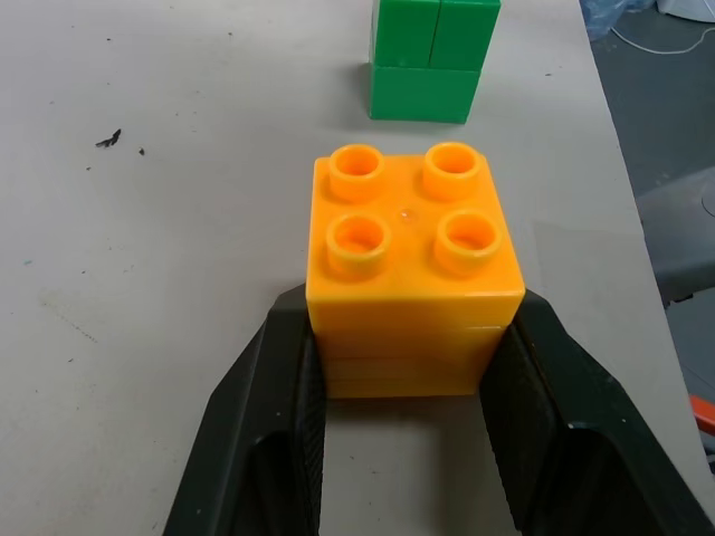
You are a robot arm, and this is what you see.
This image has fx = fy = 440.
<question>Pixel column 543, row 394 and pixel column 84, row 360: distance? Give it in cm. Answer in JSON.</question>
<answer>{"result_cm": 9.0}</answer>
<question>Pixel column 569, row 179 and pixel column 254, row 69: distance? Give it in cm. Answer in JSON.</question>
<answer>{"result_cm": 10.8}</answer>
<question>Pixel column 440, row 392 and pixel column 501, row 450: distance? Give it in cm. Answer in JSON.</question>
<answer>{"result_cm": 1.6}</answer>
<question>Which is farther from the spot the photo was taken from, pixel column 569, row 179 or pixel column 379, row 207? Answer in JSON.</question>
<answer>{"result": "pixel column 569, row 179"}</answer>
